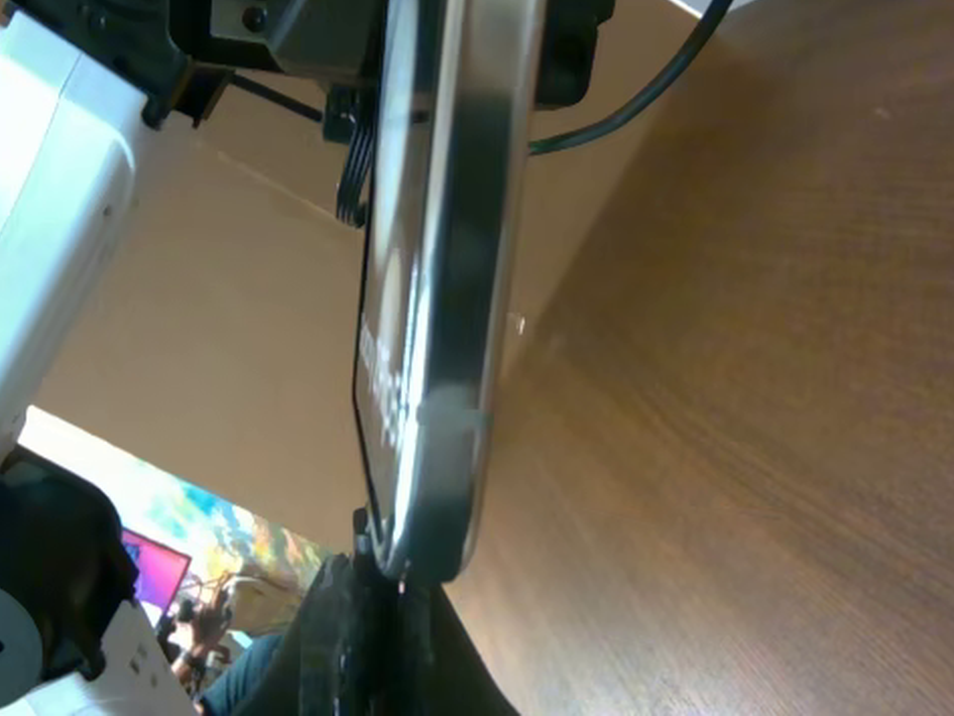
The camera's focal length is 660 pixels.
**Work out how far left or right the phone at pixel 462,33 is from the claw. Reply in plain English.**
The left/right displacement of the phone at pixel 462,33 relative to the tool tip is 0.6cm right.

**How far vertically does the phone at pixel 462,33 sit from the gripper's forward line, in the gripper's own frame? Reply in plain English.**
From the hand camera's perspective, the phone at pixel 462,33 is offset from the gripper centerline by 7.2cm up.

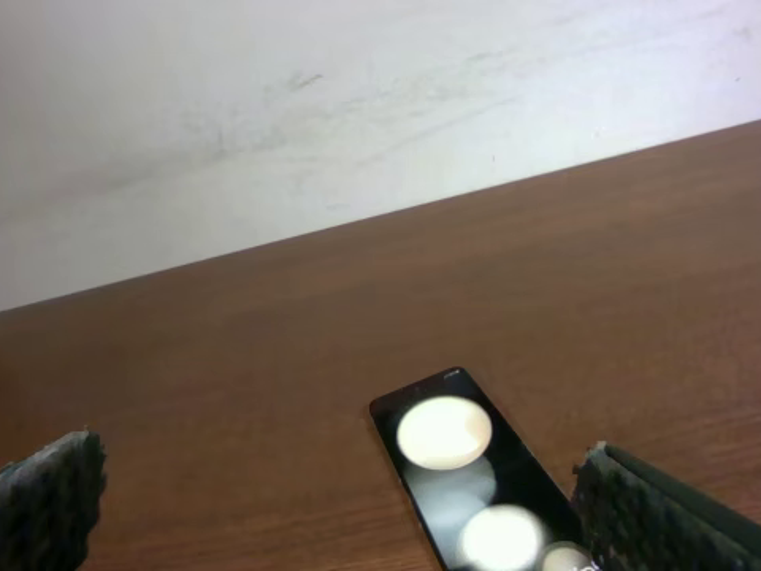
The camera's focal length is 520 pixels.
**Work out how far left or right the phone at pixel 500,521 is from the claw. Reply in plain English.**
The left/right displacement of the phone at pixel 500,521 relative to the tool tip is 7.6cm right.

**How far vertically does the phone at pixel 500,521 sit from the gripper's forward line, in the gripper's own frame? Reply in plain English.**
From the hand camera's perspective, the phone at pixel 500,521 is offset from the gripper centerline by 14.7cm down.

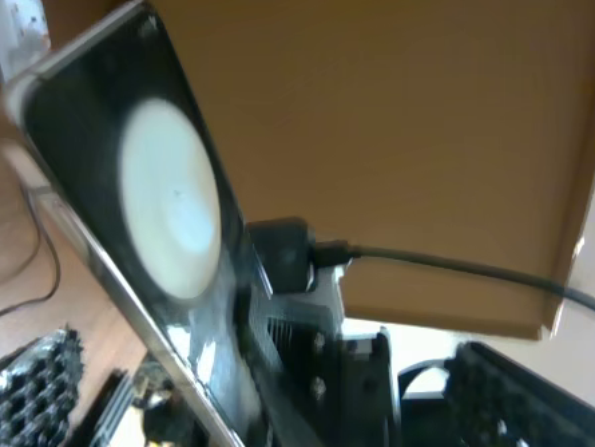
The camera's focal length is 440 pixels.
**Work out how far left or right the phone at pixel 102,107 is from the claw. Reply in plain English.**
The left/right displacement of the phone at pixel 102,107 relative to the tool tip is 3.4cm left.

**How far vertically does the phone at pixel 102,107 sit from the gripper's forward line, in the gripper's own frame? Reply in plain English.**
From the hand camera's perspective, the phone at pixel 102,107 is offset from the gripper centerline by 5.2cm up.

